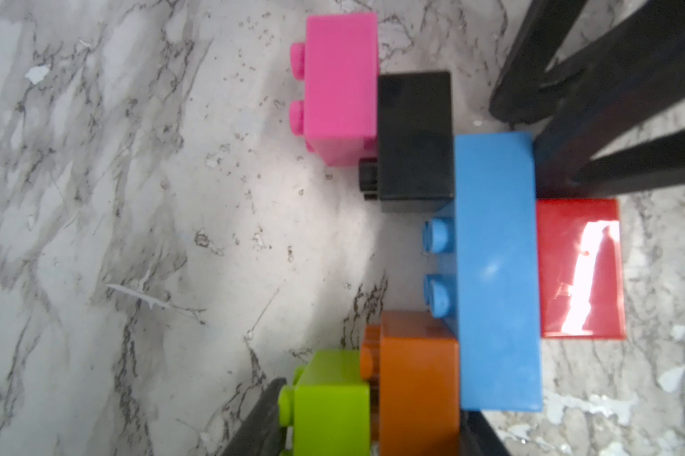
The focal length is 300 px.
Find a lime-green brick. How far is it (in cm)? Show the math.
Pixel: (330, 393)
Opposite edges: (282, 416), (369, 416)
Size in pixels = 369 − 282 = 87 px
Real size ≈ 2.4 cm
Depth = focal length × real size / size in pixels = 300 × 2.4 / 87 = 8.3 cm
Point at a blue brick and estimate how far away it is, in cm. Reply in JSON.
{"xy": [481, 294], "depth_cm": 7.4}
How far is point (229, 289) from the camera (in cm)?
11.9
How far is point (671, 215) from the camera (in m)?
0.10
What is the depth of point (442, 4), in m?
0.12
